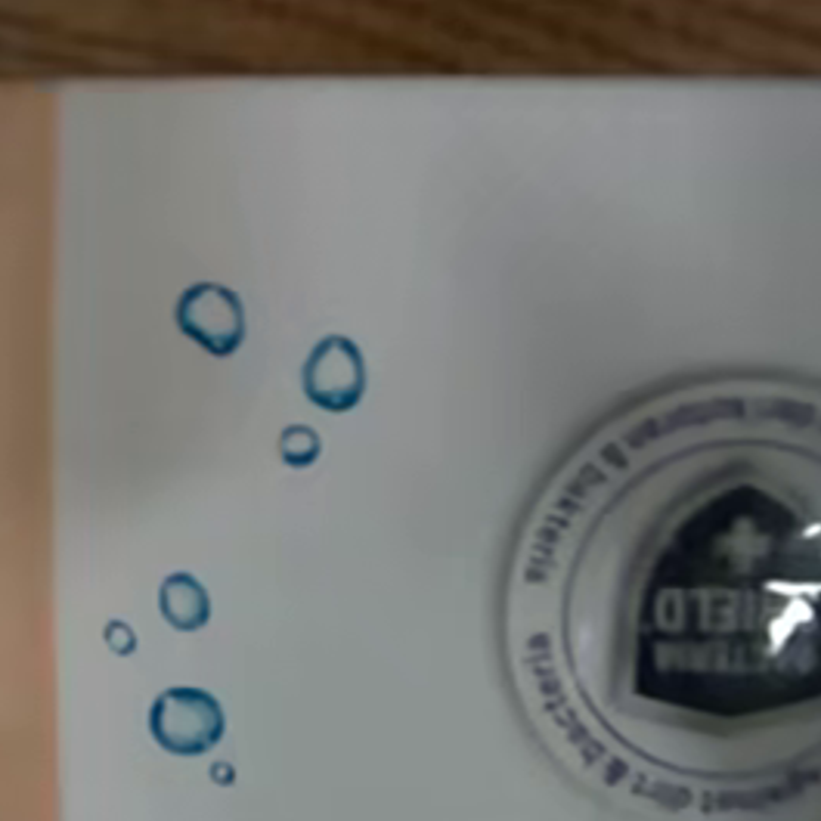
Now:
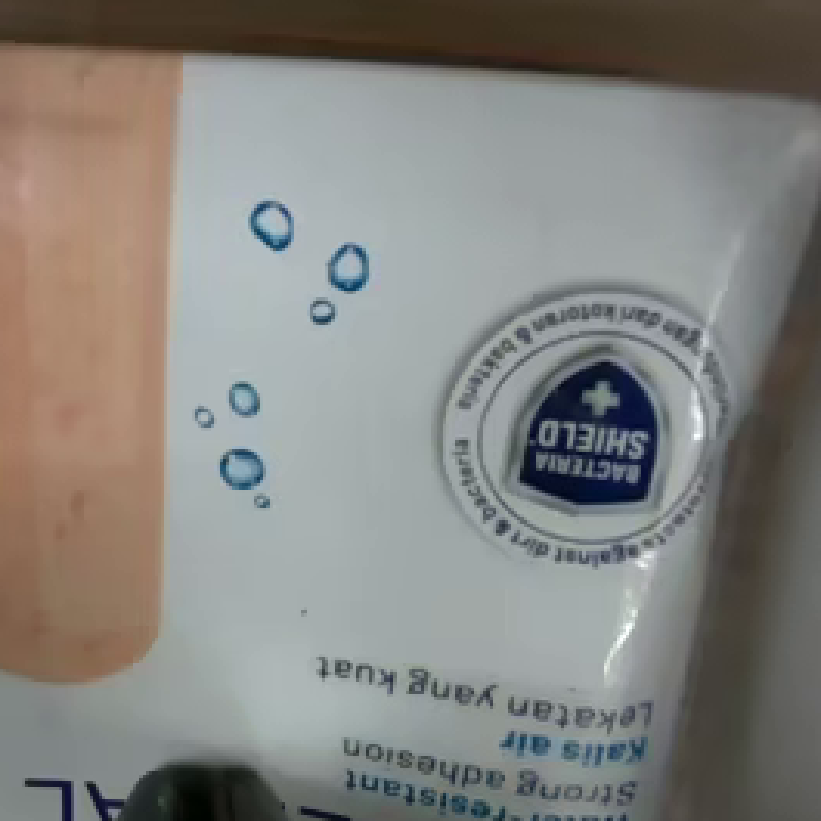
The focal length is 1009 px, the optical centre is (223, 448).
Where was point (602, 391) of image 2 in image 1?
moved
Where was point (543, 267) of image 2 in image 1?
moved
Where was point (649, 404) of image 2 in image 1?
moved
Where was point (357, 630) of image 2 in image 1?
moved
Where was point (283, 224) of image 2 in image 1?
moved
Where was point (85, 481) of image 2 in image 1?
moved
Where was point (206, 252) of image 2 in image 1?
moved
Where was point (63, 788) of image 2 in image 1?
out of view
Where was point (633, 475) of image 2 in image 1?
moved
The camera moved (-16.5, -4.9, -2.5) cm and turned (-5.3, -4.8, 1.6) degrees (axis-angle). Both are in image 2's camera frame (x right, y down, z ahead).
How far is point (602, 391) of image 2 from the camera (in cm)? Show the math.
In image 1: it moved, so can't triangulate
Estimated depth ≈ 7.3 cm
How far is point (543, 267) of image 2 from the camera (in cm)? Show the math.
In image 1: it moved, so can't triangulate
Estimated depth ≈ 7.1 cm
